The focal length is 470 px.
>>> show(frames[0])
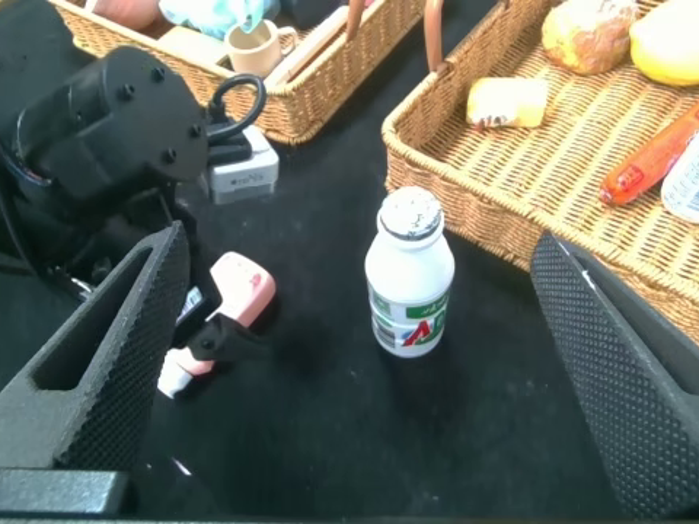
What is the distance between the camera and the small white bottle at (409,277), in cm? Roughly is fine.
26 cm.
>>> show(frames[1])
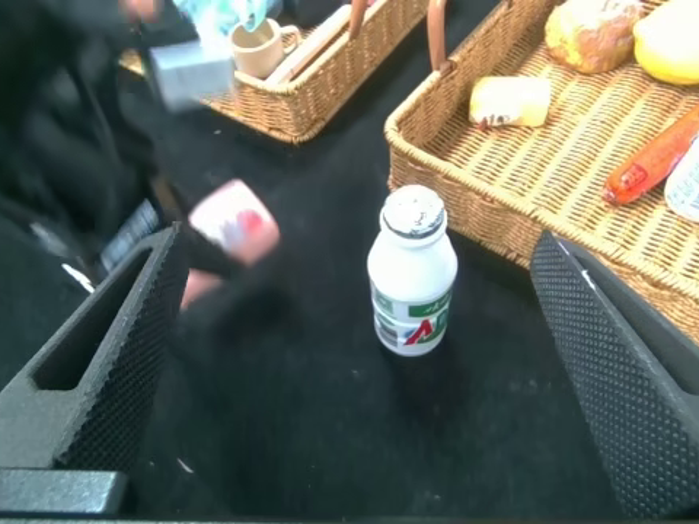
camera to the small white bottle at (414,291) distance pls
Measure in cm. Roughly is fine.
26 cm.
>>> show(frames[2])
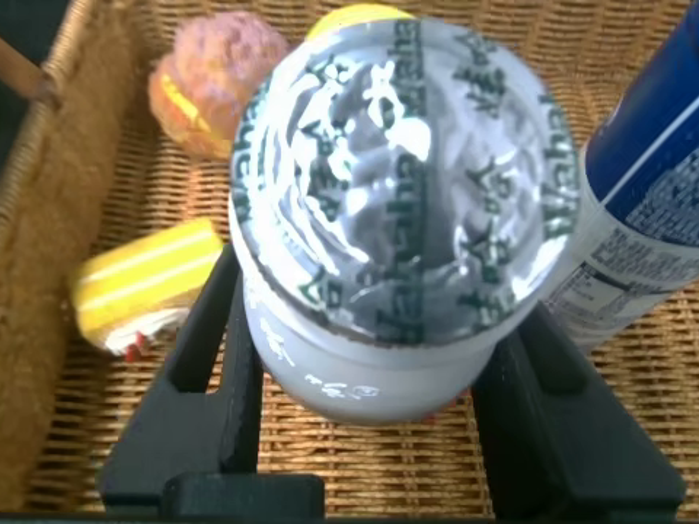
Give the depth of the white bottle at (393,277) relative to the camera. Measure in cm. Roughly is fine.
7 cm.
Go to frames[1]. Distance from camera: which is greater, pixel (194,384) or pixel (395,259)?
Pixel (194,384).
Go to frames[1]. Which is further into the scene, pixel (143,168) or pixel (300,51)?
Pixel (300,51).
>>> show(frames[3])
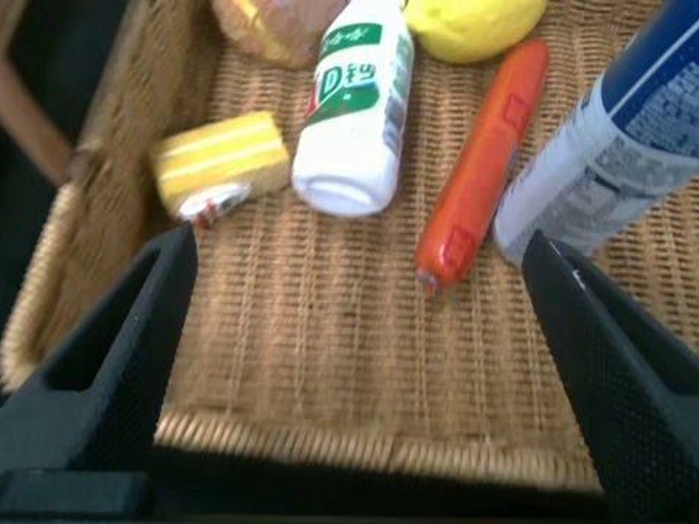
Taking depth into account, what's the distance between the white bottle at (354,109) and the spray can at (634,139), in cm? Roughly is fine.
11 cm.
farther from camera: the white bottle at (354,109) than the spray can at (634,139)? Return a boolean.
True
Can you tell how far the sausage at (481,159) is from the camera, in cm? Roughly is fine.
24 cm.
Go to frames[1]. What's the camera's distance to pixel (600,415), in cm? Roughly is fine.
9 cm.
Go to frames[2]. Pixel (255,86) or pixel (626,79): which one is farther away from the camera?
Pixel (626,79).
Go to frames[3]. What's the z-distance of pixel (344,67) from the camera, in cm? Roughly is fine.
24 cm.
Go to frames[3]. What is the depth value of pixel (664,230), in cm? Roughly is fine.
28 cm.
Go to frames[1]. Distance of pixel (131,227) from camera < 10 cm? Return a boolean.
False
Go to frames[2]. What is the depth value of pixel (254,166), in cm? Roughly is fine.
7 cm.
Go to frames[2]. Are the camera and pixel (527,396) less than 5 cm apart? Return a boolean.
False
